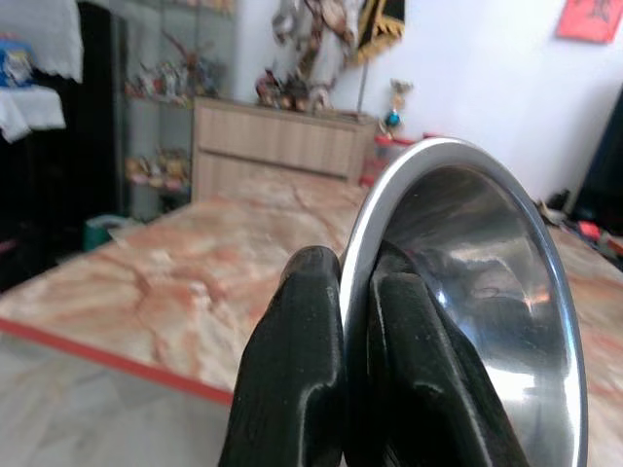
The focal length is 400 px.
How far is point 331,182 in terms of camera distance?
1115mm

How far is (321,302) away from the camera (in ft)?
0.220

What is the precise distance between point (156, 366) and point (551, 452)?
0.309m

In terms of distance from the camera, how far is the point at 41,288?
1.392 ft

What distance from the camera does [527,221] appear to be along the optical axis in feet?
0.485

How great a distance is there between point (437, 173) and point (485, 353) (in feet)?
0.271

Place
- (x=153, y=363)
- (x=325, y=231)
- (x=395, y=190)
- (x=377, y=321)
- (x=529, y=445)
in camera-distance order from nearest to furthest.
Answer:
(x=377, y=321) → (x=395, y=190) → (x=529, y=445) → (x=153, y=363) → (x=325, y=231)

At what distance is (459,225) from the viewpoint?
5.73 inches

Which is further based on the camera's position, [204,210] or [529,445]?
[204,210]

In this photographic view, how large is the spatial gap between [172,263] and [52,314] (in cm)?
15.7

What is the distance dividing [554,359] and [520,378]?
0.015 metres

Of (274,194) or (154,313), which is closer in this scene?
(154,313)

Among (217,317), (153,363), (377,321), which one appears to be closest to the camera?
(377,321)

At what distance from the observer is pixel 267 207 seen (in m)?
0.827

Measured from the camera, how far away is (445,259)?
0.496 ft

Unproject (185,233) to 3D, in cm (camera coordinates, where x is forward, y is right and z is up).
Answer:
(62.3, -19.9, -0.4)

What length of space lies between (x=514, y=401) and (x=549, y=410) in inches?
0.46

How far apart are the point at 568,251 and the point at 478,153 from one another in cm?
90.2

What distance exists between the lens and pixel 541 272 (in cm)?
15.4

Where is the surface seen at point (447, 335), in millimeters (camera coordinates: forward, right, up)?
(65, 22, -17)

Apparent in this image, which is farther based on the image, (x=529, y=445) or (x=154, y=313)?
(x=154, y=313)

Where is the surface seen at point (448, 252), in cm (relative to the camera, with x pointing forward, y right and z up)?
(15.0, 5.2, -0.8)

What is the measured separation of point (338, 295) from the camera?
7.1cm
